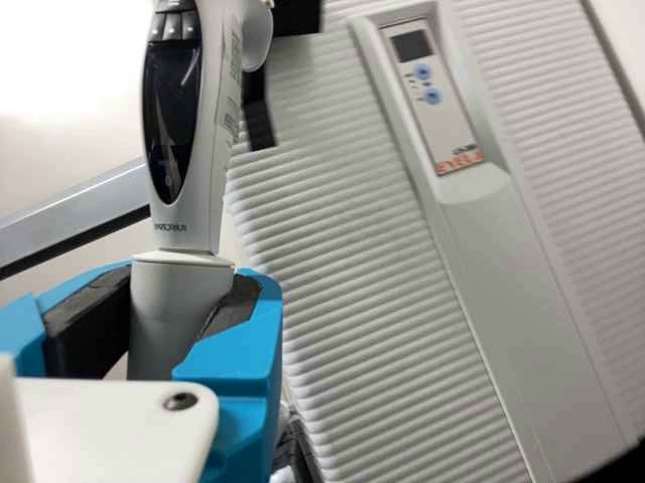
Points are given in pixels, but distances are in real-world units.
The straight-line distance between the spot at <313, 345> and the spot at <363, 275> is 5.7 centimeters.
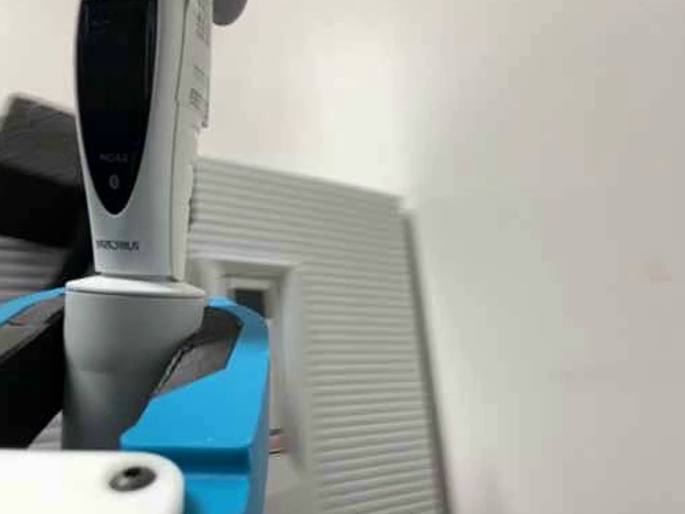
The straight-line distance between the spot at <101, 297> and the spot at <344, 151> is 54.2 centimeters.
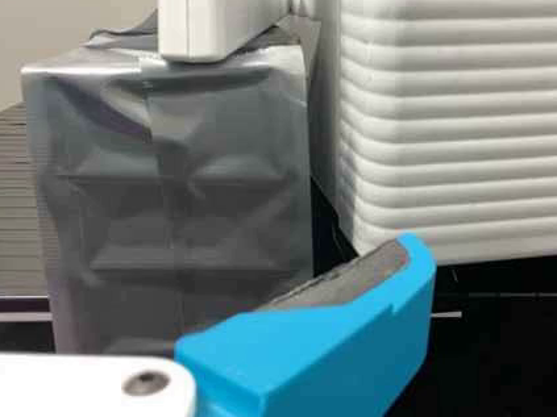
The straight-line distance between the spot at <225, 215> and the spot at <316, 53> is 8.3 centimeters.
